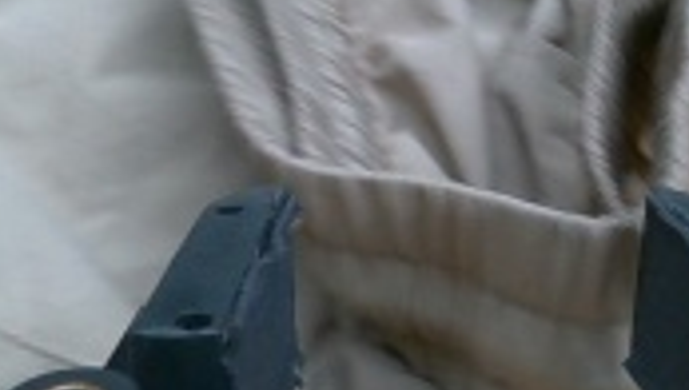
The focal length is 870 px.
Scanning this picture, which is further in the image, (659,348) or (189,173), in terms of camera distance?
(189,173)

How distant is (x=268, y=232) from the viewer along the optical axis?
0.304 feet

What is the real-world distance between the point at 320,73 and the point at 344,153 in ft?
0.081

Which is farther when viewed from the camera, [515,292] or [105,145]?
[105,145]

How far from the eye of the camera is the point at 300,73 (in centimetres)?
20.0

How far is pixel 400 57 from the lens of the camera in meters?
0.213

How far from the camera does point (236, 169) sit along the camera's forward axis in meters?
0.213

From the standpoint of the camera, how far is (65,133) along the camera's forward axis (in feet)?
0.713

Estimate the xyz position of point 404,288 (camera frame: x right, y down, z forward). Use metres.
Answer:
(0.011, 0.017, 0.153)

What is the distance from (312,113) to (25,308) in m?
0.074

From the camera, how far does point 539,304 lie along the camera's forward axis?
0.131 metres

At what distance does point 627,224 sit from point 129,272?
12.2cm

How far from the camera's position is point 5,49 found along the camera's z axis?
22.9 centimetres

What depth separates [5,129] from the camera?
217 millimetres

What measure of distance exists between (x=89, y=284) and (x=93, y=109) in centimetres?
5.1

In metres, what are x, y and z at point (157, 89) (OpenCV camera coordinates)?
(-0.048, -0.027, 0.225)

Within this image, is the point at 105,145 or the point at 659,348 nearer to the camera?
the point at 659,348
